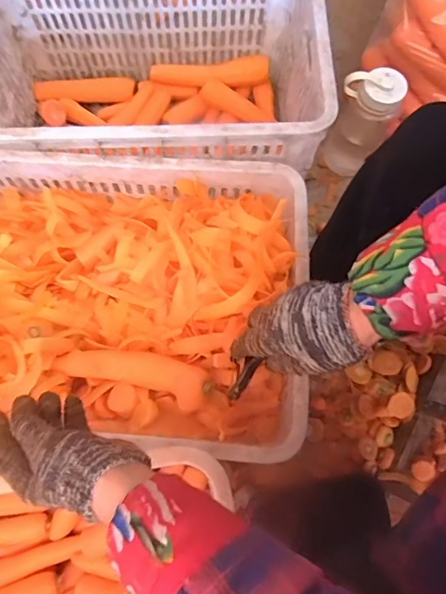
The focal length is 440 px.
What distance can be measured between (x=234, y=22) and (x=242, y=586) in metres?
0.812

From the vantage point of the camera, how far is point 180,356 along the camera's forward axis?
1.659 feet

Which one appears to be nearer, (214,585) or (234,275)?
(214,585)

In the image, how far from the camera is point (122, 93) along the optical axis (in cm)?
84.4

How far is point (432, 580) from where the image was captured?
0.307 metres

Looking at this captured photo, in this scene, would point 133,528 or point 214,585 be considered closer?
point 214,585

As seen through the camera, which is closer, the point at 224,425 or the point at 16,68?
the point at 224,425

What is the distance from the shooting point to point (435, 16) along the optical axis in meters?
0.650

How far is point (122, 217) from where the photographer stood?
58.6 centimetres

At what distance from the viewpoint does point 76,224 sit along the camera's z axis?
0.593m

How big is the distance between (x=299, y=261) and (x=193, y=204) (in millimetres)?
160

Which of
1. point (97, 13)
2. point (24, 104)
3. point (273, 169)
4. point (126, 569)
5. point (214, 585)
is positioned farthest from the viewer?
point (24, 104)

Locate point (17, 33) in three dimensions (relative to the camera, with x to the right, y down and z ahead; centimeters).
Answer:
(-36.1, -46.3, 73.7)

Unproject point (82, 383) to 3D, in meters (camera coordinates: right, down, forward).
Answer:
(-0.173, 0.106, 0.526)

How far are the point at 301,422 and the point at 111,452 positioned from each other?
0.212 m

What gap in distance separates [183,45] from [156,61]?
6.2 centimetres

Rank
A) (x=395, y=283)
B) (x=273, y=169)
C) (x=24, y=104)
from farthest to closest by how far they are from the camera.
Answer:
(x=24, y=104), (x=273, y=169), (x=395, y=283)

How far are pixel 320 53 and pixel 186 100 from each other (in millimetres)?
323

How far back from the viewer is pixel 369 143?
772 millimetres

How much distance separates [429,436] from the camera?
2.393 ft

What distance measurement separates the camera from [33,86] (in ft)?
2.712

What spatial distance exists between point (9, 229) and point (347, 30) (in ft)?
3.141

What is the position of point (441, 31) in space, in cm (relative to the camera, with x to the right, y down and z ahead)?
(32.2, -39.2, 65.7)
